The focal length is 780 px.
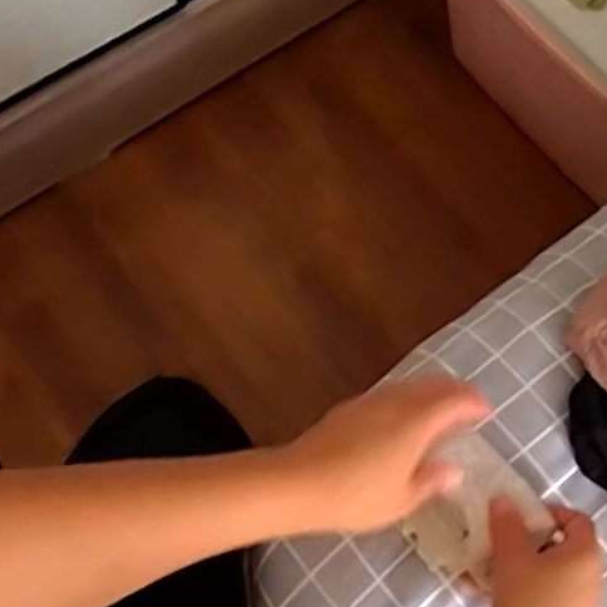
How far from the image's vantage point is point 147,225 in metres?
1.240

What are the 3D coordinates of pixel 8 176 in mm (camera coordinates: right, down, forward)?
(-405, -172, 1216)

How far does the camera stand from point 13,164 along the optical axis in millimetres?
1205

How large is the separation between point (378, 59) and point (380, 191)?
24.1cm

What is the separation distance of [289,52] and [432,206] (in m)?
0.365

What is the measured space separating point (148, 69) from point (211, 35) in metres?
0.103

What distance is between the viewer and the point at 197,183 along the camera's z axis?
1255 mm

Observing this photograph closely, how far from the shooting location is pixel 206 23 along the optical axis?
1195 mm

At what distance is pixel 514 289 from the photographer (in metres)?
0.610

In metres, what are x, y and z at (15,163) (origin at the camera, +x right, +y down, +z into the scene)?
(-0.390, -0.188, 1.203)

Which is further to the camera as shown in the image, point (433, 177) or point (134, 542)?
point (433, 177)

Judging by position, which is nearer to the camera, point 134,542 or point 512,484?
point 134,542

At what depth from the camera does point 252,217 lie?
47.91 inches

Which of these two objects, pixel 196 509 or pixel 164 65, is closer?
pixel 196 509

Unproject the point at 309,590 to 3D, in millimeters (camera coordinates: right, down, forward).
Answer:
(4, 195, 519)

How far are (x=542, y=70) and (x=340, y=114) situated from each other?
1.030ft

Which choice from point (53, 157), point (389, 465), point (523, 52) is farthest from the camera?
point (53, 157)

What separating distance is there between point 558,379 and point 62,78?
0.861 m

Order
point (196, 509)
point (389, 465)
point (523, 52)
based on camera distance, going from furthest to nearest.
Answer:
point (523, 52), point (389, 465), point (196, 509)

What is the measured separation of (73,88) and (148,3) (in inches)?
6.05

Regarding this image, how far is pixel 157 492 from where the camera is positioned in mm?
381

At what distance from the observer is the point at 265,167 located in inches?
48.84

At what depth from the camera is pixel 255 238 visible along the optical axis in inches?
47.52
